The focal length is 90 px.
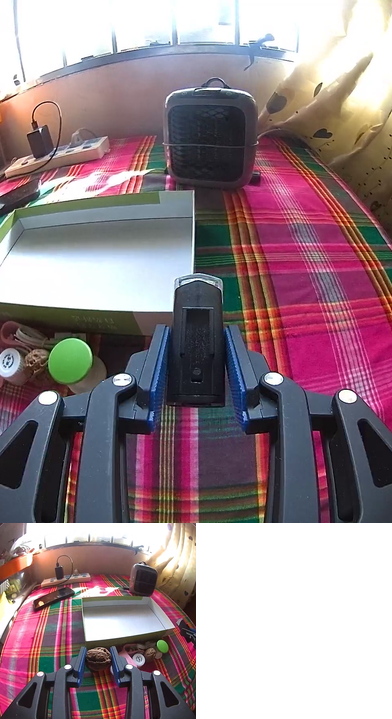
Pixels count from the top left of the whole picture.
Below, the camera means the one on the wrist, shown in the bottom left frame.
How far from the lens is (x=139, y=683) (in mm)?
53

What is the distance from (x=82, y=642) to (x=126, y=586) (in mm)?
367

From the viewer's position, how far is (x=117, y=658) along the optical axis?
8.9cm

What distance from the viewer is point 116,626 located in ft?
0.752

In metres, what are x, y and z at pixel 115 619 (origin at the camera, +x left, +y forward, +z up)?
(-0.047, 0.247, 0.004)

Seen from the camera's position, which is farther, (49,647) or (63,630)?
(63,630)

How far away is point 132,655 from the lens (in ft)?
0.528

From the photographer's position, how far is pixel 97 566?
52.2 cm

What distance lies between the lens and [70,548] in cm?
41.5

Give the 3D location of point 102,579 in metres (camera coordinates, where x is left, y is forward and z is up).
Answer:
(-0.023, 0.472, 0.229)

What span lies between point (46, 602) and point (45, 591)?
0.135 metres

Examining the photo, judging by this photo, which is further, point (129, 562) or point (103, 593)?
point (129, 562)

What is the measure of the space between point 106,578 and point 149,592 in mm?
249

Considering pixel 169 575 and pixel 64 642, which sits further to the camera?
pixel 169 575

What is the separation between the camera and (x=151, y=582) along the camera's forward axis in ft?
1.013

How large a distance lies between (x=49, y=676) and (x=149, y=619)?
28.7cm

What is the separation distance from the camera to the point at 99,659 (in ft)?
0.318
